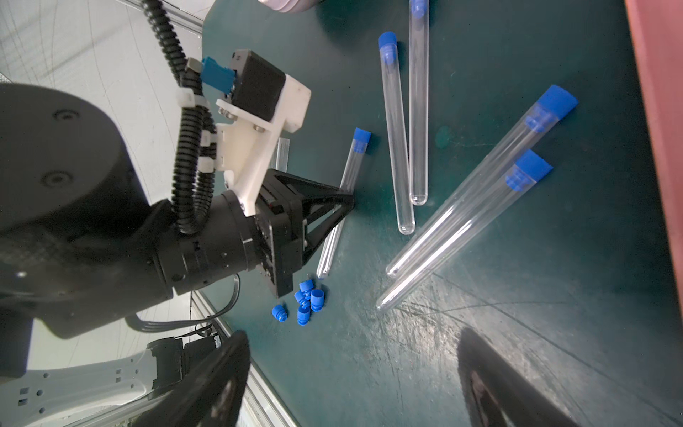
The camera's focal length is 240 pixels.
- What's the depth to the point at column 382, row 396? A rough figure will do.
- 22 centimeters
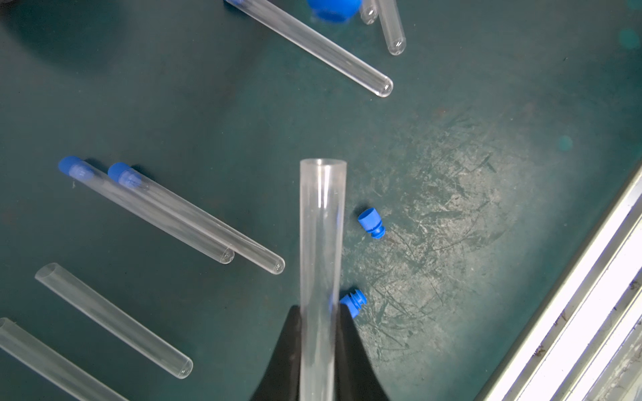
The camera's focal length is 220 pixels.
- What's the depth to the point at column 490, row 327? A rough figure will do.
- 18 centimeters
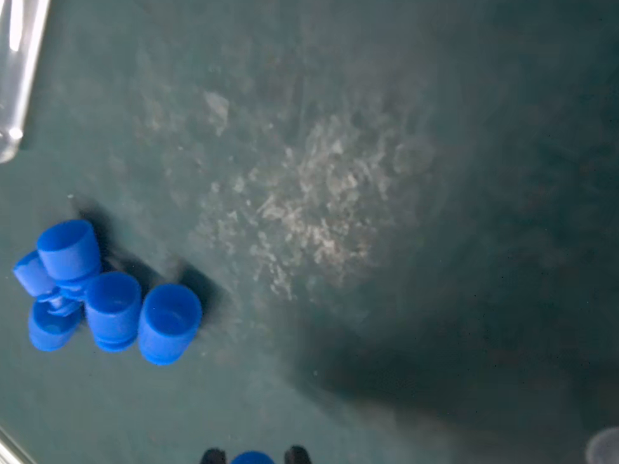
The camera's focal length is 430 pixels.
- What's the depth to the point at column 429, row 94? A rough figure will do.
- 8 centimeters
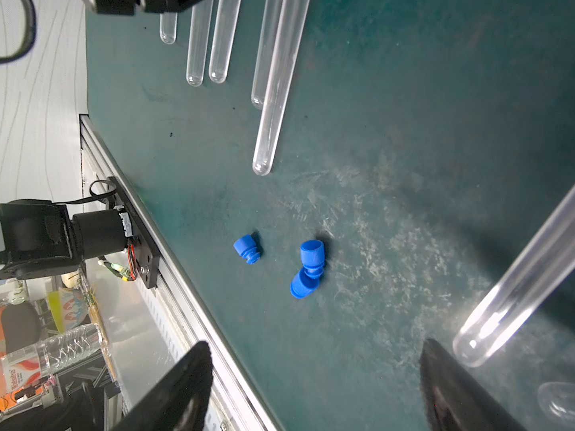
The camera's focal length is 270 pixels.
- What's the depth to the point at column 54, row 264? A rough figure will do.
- 36 centimeters
